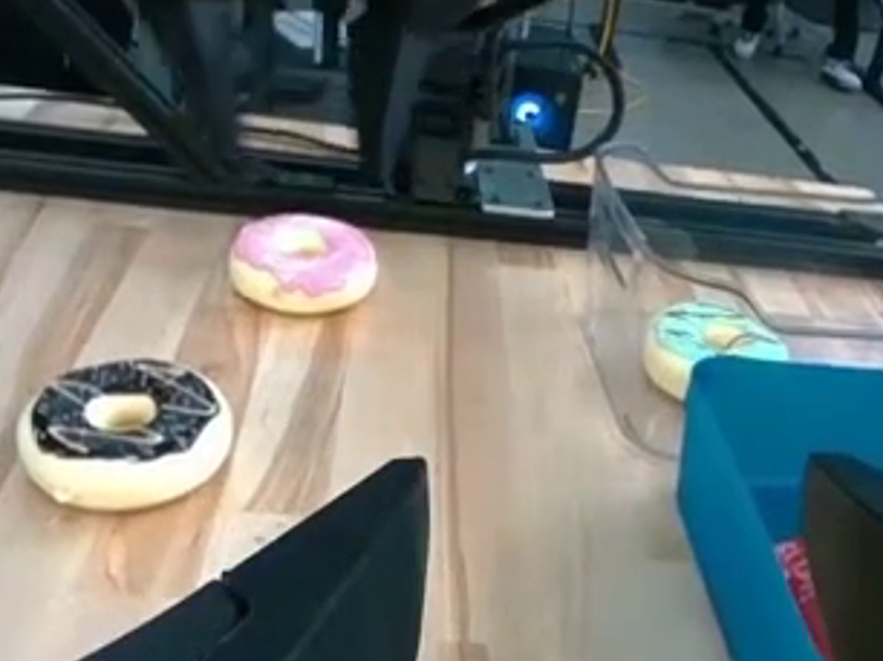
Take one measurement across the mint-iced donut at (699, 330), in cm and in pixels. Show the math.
Actual size ≈ 6.7 cm
Edge pixels: (644, 364), (757, 321)
Size in the image = √((757 - 644)² + (364 - 321)²) = 121 px
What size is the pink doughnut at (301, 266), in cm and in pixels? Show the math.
Actual size ≈ 8.0 cm
Edge pixels: (232, 264), (376, 264)
Size in the image = 376 - 232 = 144 px
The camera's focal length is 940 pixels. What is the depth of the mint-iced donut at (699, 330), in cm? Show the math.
Depth = focal length · actual size / size in the image = 940 · 6.7 / 121 = 52.0 cm
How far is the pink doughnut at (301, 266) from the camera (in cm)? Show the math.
Depth = focal length · actual size / size in the image = 940 · 8.0 / 144 = 52.2 cm
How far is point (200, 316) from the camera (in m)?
0.510
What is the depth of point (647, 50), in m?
4.438
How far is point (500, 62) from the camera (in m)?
0.625
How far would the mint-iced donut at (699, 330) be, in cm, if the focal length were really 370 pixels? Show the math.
Depth = focal length · actual size / size in the image = 370 · 6.7 / 121 = 20.5 cm
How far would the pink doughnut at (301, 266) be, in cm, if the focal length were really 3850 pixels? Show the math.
Depth = focal length · actual size / size in the image = 3850 · 8.0 / 144 = 213.9 cm
